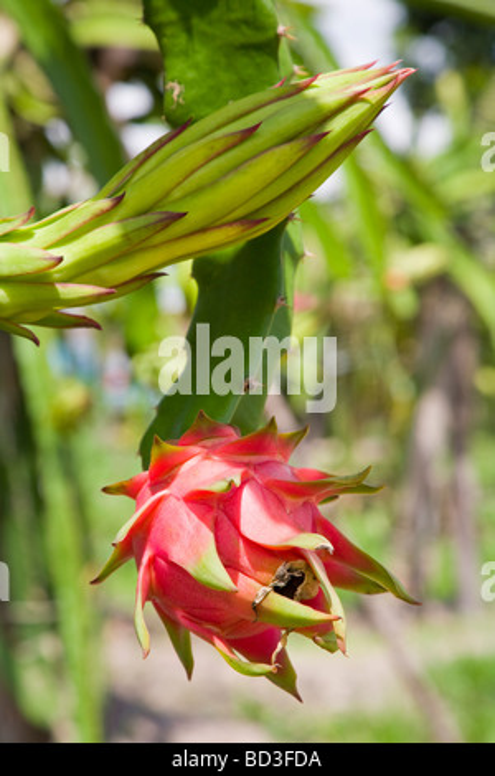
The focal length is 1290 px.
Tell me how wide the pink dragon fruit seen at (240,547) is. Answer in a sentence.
For the pink dragon fruit seen at (240,547), the width is 9.0 centimetres.
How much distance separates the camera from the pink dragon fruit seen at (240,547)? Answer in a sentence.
The z-distance from the camera to the pink dragon fruit seen at (240,547) is 46.2 centimetres.
